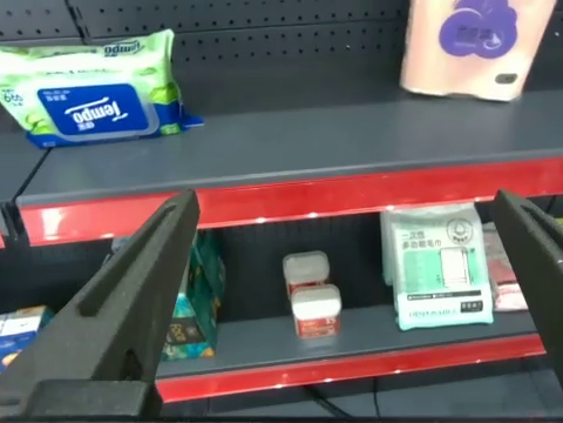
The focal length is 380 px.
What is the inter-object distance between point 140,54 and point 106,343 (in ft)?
1.370

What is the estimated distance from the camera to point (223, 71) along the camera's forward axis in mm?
618

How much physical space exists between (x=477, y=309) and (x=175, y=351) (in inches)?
22.10

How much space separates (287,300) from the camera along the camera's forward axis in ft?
2.551

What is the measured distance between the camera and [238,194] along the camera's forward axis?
40.0cm

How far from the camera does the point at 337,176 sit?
0.390 metres

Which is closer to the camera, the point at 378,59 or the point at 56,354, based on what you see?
the point at 56,354

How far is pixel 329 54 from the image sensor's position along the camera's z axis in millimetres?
616

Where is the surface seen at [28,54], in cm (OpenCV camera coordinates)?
(-26.9, -16.8, 44.0)

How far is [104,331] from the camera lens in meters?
0.079

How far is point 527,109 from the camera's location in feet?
1.435

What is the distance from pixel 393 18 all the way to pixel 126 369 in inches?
25.04

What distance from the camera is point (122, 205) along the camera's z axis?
1.376 ft

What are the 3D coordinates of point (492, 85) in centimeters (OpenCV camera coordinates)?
(26.3, -15.8, 45.6)

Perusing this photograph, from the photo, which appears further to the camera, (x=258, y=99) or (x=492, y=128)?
(x=258, y=99)

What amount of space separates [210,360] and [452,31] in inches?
25.43

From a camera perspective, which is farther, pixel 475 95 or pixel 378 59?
pixel 378 59

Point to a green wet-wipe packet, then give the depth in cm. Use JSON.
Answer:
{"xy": [86, 87], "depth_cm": 44.7}
